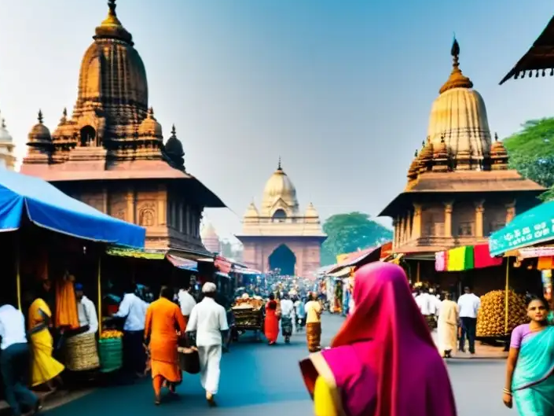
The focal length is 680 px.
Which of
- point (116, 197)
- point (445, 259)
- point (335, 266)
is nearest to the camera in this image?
point (445, 259)

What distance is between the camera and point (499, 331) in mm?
14467

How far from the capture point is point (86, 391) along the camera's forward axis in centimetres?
944

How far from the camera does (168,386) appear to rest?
9154 millimetres

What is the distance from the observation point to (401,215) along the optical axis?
121 feet

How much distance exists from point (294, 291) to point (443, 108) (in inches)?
516

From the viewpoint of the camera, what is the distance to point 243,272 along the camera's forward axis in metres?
36.8

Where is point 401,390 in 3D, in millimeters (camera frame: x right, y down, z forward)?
(395, 577, 2126)

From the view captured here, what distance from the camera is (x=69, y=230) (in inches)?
348

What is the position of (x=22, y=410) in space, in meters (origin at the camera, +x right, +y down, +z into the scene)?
(-2.84, 2.26, 7.49)

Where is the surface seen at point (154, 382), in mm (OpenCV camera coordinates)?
(-1469, 2090, 8054)

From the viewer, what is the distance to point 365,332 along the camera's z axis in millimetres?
2337

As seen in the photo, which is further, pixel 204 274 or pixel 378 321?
pixel 204 274

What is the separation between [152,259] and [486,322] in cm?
776

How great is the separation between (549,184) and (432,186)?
1562 centimetres

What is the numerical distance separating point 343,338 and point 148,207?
2564 cm

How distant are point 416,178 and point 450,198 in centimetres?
218

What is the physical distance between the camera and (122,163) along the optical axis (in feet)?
92.8

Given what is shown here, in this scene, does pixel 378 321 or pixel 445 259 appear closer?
pixel 378 321

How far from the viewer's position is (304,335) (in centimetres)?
2174

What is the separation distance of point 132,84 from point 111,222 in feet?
71.0

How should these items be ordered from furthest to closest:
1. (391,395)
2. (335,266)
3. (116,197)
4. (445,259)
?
(335,266) → (116,197) → (445,259) → (391,395)

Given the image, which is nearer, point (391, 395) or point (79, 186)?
point (391, 395)
